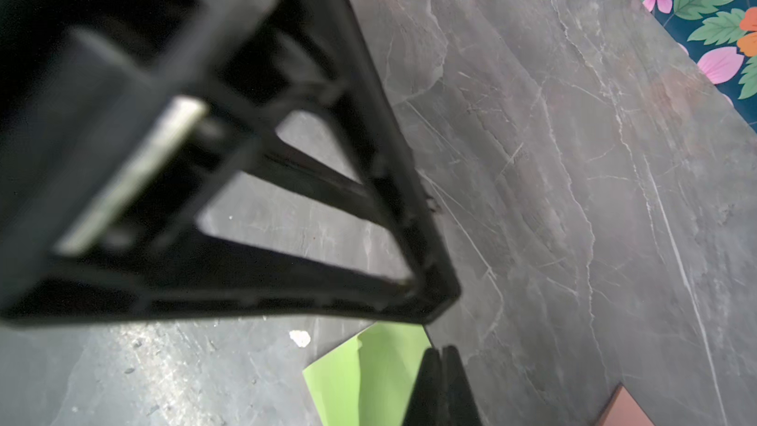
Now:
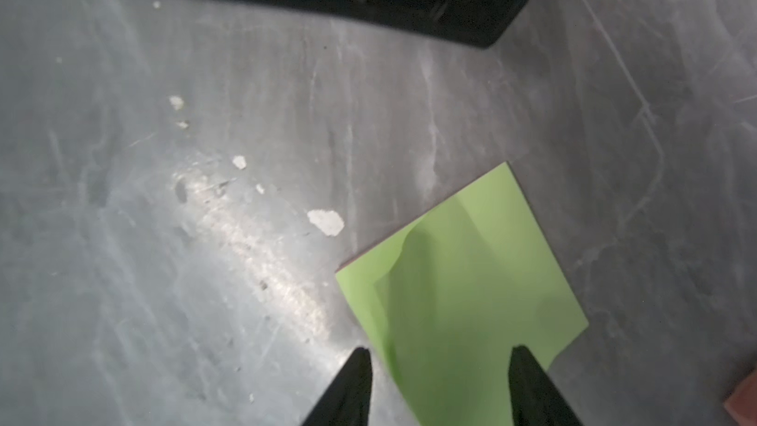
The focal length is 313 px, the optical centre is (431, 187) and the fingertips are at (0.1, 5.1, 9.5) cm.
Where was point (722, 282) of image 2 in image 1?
[550, 381]
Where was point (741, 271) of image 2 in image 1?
[562, 373]
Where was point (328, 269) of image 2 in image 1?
[297, 368]
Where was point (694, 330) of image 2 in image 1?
[536, 417]
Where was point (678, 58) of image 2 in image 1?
[505, 243]
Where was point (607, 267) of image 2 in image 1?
[474, 370]
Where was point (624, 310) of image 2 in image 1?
[487, 402]
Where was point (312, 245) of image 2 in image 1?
[289, 353]
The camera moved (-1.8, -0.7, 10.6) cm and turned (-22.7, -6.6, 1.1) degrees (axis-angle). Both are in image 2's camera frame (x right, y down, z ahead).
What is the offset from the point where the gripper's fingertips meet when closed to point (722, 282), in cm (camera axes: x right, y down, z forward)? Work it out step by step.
Same point in image 1: (550, 381)
Lens distortion: small
With the camera's turn undone = (550, 381) rotated by (22.7, 6.6, -1.1) degrees = (575, 240)
Parallax in x = 575 − 722 = -147 px
Pixels from centre = 575 − 431 = 144 px
Depth = (focal length × move right − pixels from centre × move ahead) ÷ parallax = (313 × (-1.8) − 144 × 10.6) ÷ (-147) = (-563.4 − 1526.4) ÷ (-147) = -2089.8 ÷ (-147) = 14.2 cm
Right of the camera ≈ 13.2 cm
Down from the camera ≈ 4.0 cm
Offset = (right, down, depth) − fingertips = (13.2, 4.0, 14.2) − (0.1, 5.1, 9.5) = (13.1, -1.1, 4.7) cm
If I closed now, would that point be between the fingertips? no
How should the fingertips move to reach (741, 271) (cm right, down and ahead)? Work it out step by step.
Same point in image 1: (562, 373)
Lens distortion: small
With the camera's turn undone = (562, 373) rotated by (22.7, 6.6, -1.1) degrees = (588, 234)
Parallax in x = 588 − 741 = -153 px
Pixels from centre = 588 − 431 = 157 px
Depth = (focal length × move right − pixels from centre × move ahead) ÷ parallax = (313 × (-1.8) − 157 × 10.6) ÷ (-153) = (-563.4 − 1664.2) ÷ (-153) = -2227.6 ÷ (-153) = 14.6 cm
Right of the camera ≈ 14.5 cm
Down from the camera ≈ 3.7 cm
Offset = (right, down, depth) − fingertips = (14.5, 3.7, 14.6) − (0.1, 5.1, 9.5) = (14.4, -1.4, 5.1) cm
If I closed now, would that point be between the fingertips? no
